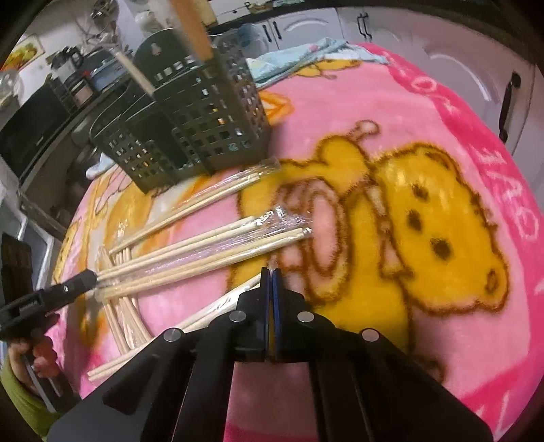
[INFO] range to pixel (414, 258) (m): 0.105
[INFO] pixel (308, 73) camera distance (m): 0.291
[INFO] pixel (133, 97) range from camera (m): 0.185
